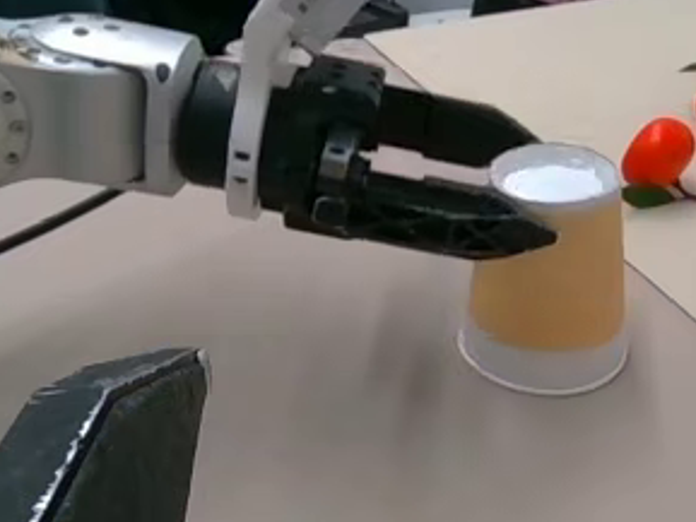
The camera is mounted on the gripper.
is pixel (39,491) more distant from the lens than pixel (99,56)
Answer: Nope
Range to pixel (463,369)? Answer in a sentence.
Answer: The camera is 41.9 cm from pixel (463,369).
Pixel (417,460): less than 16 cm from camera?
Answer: Nope
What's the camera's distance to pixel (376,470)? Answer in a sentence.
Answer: Pixel (376,470) sits about 36.7 cm away.
